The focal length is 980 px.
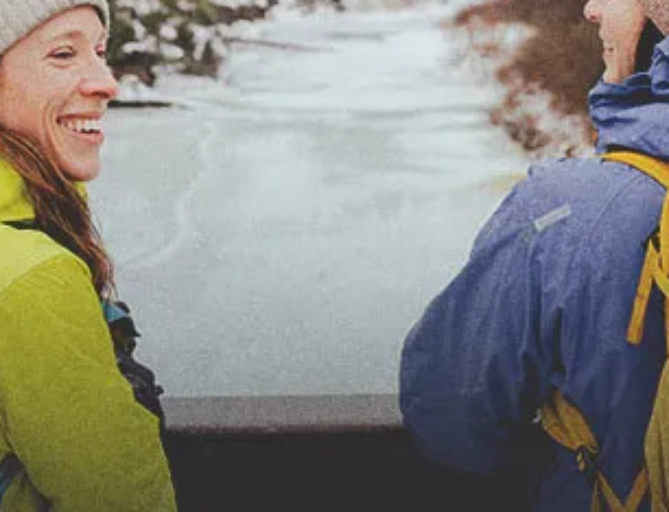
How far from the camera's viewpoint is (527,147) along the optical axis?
15.1 meters

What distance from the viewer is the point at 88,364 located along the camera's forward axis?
1.19 m

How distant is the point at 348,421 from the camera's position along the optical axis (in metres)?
1.92

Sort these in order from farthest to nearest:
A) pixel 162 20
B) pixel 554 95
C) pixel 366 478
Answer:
pixel 162 20 → pixel 554 95 → pixel 366 478

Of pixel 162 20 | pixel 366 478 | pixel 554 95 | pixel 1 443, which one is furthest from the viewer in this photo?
pixel 162 20

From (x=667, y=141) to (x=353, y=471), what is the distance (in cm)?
99

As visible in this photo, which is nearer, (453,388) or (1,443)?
(1,443)

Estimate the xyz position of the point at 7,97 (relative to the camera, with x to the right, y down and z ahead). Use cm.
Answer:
(-47, -23, 140)

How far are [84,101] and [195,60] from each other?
21.1 m

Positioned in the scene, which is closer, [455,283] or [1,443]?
[1,443]

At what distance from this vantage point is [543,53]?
16.4 metres

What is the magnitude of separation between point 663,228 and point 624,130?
21cm

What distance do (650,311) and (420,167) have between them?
43.6 ft

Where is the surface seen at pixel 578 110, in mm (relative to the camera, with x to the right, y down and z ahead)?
(3553, -2127, 14229)

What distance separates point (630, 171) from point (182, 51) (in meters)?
21.3

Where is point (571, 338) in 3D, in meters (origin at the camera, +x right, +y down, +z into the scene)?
(0.31, 0.11, 1.30)

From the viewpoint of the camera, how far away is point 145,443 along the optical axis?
1284 mm

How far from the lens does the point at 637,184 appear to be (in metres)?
1.27

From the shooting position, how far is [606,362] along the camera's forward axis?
128 cm

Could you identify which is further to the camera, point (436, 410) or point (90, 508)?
point (436, 410)

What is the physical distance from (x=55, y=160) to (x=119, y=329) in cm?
28

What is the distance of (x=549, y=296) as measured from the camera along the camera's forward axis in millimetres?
1302

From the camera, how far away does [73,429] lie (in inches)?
47.2
